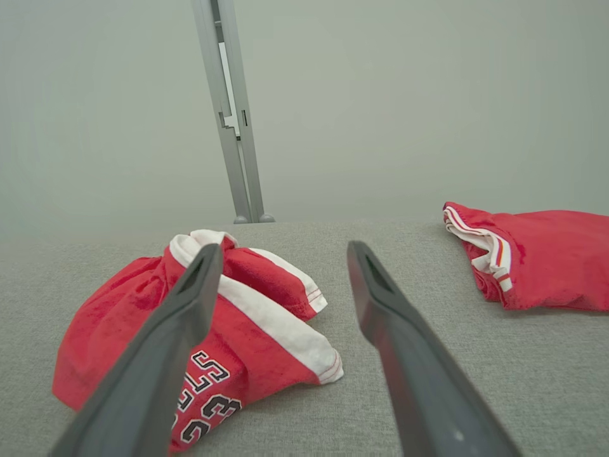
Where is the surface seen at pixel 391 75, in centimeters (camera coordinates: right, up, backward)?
(17.6, 31.1, -65.4)

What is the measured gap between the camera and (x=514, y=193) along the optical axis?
761 millimetres

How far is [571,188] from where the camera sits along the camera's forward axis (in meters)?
0.752

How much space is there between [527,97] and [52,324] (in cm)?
87.9

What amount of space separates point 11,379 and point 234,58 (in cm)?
64.7

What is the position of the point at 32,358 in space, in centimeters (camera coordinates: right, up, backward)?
(-24.6, -11.8, -25.5)

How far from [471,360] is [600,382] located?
0.262 ft

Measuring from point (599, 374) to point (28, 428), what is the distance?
40.7cm

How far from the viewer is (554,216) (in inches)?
14.93

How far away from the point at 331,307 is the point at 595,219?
12.74 inches

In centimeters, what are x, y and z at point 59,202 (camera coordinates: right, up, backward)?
(-68.3, 7.2, -80.5)

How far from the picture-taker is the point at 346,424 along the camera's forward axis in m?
0.203

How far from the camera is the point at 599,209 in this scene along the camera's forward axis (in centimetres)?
77.1

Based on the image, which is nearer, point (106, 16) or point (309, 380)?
point (309, 380)

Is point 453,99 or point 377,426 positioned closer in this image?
point 377,426

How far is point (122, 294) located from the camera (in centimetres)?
22.3

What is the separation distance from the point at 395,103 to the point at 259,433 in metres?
0.659

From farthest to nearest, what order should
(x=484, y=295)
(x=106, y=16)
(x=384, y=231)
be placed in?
(x=106, y=16), (x=384, y=231), (x=484, y=295)

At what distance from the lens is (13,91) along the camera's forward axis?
0.672 metres

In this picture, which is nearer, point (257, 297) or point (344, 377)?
point (257, 297)

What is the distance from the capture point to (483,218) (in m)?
0.380

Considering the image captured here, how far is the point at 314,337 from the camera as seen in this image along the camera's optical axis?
0.218 m

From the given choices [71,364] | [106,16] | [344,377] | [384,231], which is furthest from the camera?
[106,16]
